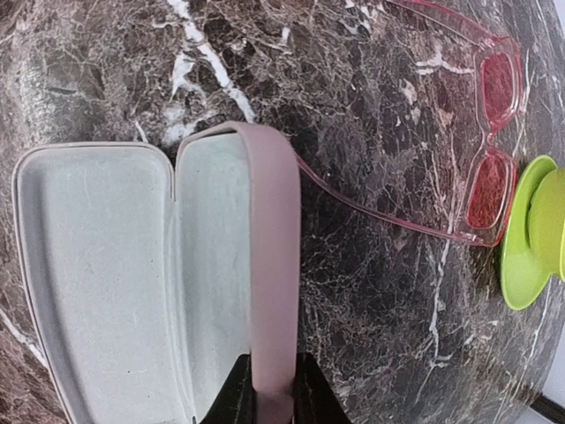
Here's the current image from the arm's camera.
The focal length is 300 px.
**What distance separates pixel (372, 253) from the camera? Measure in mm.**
170 millimetres

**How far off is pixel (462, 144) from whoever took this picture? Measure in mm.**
183 millimetres

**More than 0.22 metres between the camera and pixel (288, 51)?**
No

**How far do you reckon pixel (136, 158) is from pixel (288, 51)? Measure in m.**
0.090 metres

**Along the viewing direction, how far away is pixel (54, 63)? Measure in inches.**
4.1 inches

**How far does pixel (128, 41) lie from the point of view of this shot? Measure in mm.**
114 millimetres

